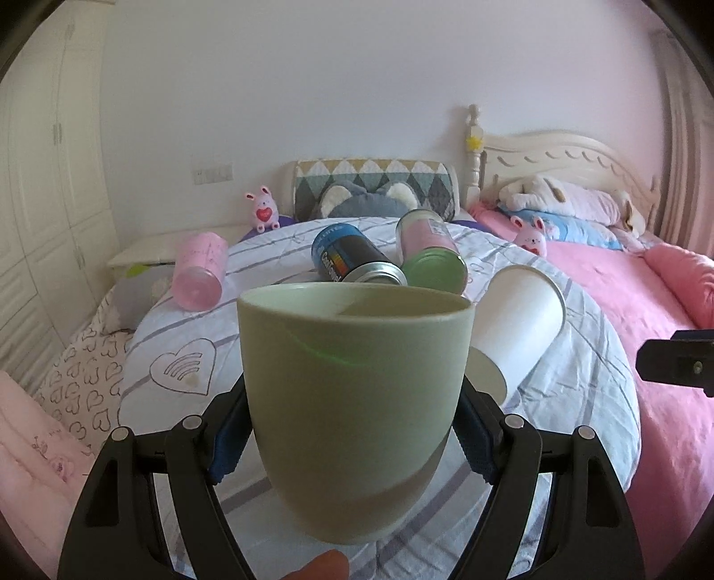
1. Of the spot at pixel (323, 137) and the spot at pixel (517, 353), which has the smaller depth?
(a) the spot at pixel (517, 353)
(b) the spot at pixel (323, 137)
(a)
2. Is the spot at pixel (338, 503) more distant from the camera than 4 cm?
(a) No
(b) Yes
(b)
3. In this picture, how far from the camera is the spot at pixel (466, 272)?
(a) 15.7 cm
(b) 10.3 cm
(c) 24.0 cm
(c)
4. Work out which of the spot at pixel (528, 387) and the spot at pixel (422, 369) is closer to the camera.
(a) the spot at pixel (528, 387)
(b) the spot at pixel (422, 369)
(b)
